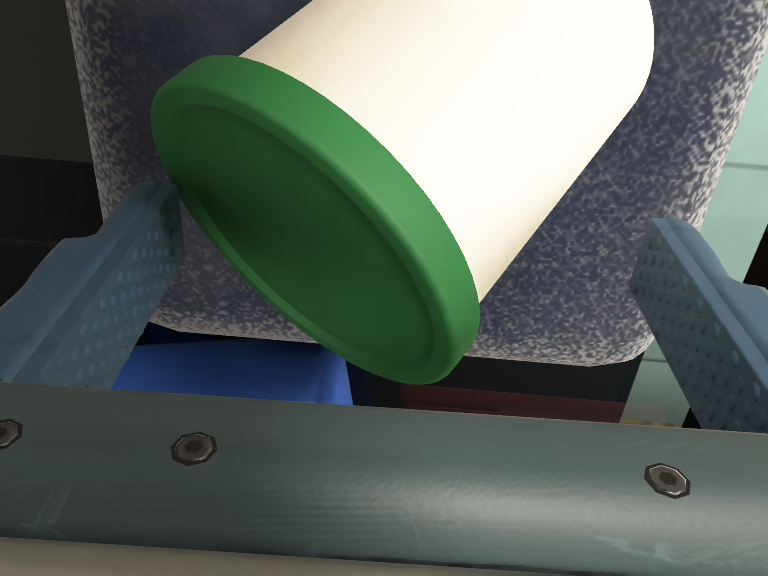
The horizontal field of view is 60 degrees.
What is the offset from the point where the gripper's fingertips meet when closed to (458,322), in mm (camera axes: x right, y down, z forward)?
(7, 19, -40)

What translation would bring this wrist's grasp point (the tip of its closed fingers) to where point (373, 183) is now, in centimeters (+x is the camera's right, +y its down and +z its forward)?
(-0.8, -0.4, -5.5)

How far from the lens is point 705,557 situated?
64mm

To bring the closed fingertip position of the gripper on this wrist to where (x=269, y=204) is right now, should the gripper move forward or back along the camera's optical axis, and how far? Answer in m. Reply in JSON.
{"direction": "back", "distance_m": 0.024}

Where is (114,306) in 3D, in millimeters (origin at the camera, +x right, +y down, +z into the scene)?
(-50, 3, 124)

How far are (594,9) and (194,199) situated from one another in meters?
0.101

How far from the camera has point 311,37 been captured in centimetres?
12.6

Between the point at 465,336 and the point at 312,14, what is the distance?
71mm

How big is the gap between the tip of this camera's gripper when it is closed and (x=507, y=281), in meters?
0.101

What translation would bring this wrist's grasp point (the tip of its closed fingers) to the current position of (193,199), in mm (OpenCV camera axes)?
(-53, -9, 1)

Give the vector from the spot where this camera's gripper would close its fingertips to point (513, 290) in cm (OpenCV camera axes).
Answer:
(4.3, 1.3, 9.4)

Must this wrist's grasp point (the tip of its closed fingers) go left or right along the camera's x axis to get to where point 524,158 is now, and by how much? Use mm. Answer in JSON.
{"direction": "right", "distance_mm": 21}

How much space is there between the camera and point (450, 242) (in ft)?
0.379

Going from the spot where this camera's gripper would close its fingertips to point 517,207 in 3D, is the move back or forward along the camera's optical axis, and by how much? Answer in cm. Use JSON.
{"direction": "back", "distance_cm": 2.8}

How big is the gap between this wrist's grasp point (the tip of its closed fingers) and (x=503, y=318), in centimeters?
11.2

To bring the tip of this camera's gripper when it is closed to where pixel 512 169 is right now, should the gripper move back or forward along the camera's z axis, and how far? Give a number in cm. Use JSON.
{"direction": "back", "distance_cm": 3.3}

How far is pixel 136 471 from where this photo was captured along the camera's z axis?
0.068 metres

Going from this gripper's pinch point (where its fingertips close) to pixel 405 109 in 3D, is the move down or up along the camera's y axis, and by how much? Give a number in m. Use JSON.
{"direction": "up", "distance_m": 0.019}

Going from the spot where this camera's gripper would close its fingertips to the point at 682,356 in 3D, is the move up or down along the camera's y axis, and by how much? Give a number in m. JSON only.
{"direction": "down", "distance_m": 0.026}

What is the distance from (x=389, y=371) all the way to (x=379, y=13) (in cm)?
7.9
